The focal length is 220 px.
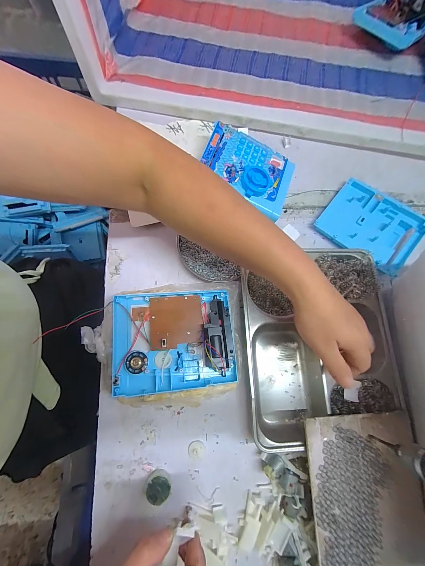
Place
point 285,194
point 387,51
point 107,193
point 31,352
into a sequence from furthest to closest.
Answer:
point 387,51 → point 285,194 → point 31,352 → point 107,193

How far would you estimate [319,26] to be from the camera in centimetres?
54.4

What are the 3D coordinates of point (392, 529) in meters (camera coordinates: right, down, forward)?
(0.219, 0.301, 0.251)

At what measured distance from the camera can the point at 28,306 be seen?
247 mm

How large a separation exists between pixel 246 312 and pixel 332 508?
25.9 centimetres

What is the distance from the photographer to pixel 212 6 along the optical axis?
545 millimetres

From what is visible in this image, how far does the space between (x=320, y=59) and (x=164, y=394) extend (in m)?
0.729

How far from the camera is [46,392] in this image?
0.313 metres

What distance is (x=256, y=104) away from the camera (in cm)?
45.3

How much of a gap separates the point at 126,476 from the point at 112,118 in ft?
1.361

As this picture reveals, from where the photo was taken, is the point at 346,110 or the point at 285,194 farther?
the point at 346,110

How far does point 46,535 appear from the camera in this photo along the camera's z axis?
23.19 inches

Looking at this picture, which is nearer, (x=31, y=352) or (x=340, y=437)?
(x=31, y=352)

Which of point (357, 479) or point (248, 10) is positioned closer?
point (357, 479)

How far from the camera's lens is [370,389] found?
0.310m

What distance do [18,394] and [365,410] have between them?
430 mm

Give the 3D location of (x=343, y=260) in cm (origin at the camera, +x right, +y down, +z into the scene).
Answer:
(21.3, -3.4, 36.7)

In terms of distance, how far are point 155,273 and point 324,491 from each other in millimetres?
374

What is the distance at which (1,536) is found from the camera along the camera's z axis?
58.0 cm

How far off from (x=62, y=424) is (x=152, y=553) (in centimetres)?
24.2

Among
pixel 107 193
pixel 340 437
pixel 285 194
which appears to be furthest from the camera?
pixel 285 194

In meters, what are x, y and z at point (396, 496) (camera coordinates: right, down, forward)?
(0.229, 0.268, 0.260)

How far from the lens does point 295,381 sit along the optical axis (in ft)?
1.090
